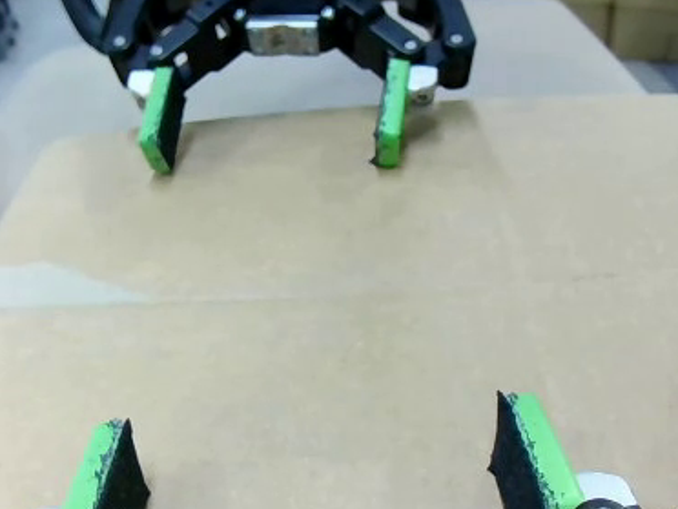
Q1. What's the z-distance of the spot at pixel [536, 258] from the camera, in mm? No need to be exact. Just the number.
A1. 203

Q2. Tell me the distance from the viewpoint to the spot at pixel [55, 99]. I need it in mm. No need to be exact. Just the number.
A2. 596

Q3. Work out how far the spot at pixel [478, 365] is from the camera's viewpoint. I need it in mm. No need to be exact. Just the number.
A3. 171

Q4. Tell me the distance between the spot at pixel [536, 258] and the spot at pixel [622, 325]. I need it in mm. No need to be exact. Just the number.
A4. 37

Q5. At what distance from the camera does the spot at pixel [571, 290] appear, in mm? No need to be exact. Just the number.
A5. 190

